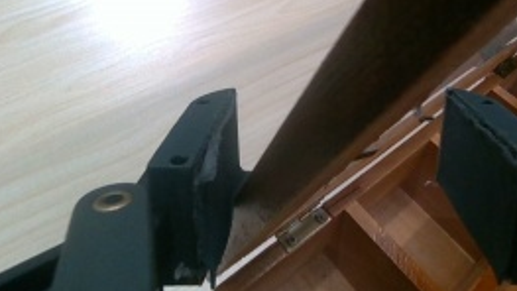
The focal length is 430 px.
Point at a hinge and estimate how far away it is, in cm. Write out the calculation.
Location: (309, 225)
Opposite edges: (281, 244), (325, 210)
Span in the image = √((325 − 281)² + (244 − 210)²) = 56 px
True span ≈ 2.3 cm
Depth = focal length × true span ÷ span in the image = 430 × 2.3 ÷ 56 = 17.7 cm
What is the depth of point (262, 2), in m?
0.35
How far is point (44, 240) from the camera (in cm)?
20.2
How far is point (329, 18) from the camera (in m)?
0.35
